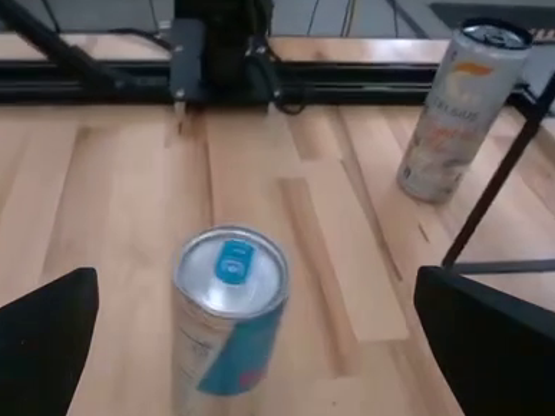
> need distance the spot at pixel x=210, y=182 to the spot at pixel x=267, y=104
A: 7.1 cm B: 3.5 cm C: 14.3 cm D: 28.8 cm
C
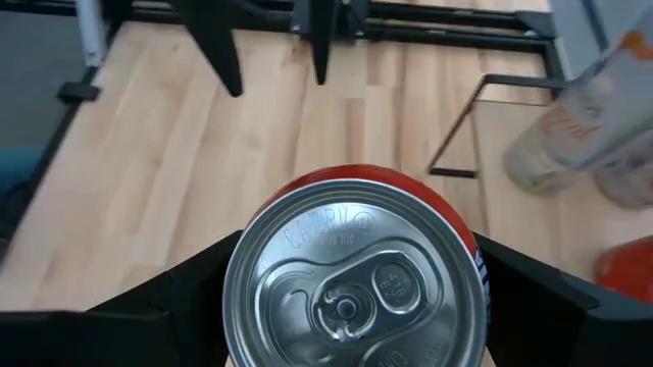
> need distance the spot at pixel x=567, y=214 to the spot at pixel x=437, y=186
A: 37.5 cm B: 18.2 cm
B
